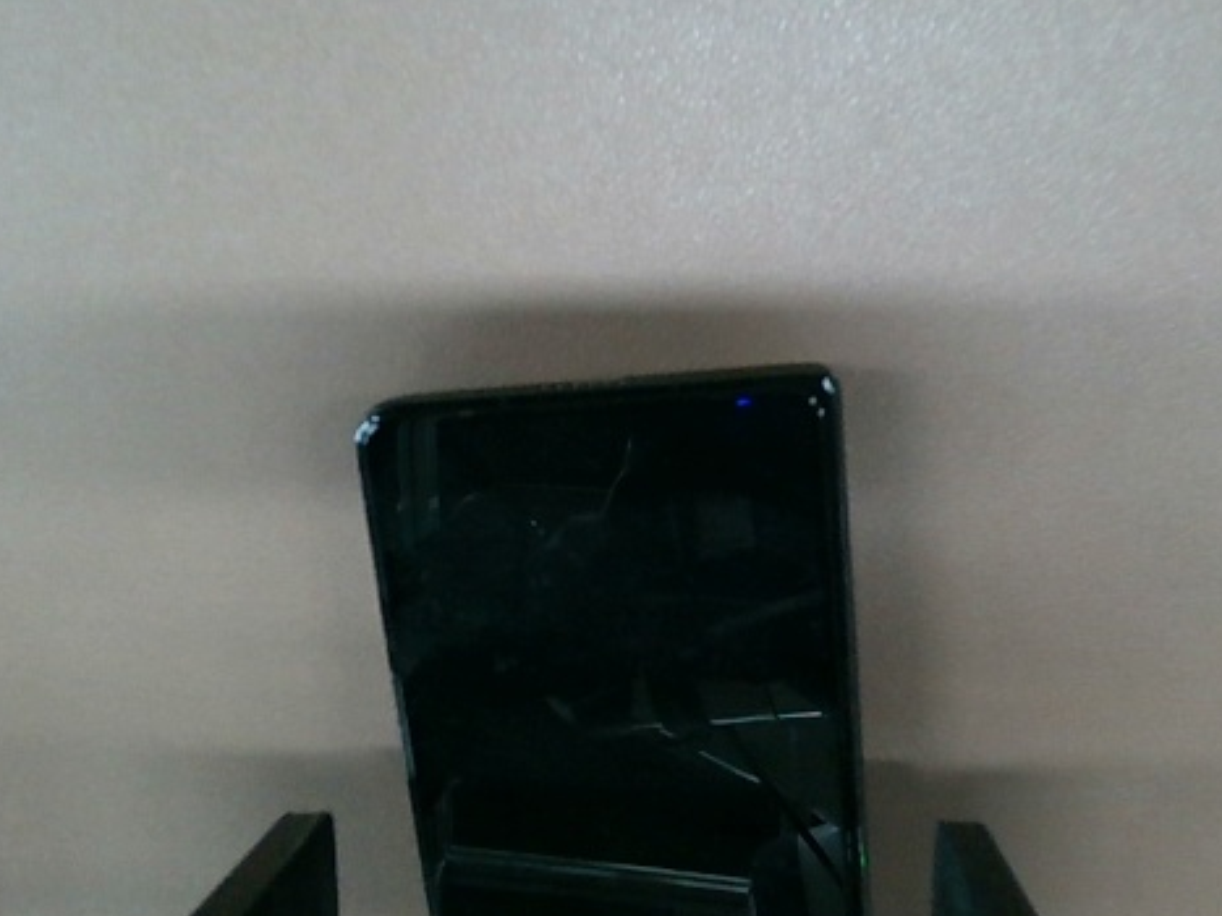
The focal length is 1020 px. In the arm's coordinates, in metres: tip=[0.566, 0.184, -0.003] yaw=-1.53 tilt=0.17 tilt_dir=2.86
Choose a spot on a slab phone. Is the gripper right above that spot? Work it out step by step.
Slab phone: pixel (629, 736)
Going straight down, the gripper lands at: (637, 842)
Gap right in the picture ≈ 0.002 m
Gap up in the picture ≈ 0.028 m
Picture right, in the arm's axes = (cos(yaw), sin(yaw)) = (cos(-1.53), sin(-1.53)) = (0.041, -0.999)
Picture up, in the arm's axes = (-sin(yaw), cos(yaw)) = (0.999, 0.041)
Move = gap right × picture right + gap up × picture up = 0.002 × (0.041, -0.999) + 0.028 × (0.999, 0.041) = (0.028, -0.001) m
New position = tip + move = (0.566, 0.184) + (0.028, -0.001) = (0.594, 0.183) m
Length of the move = √(0.028² + (-0.001)²) = 0.028 m
Lined up (within 0.02 m)? 0.028 ≥ 0.02, so no
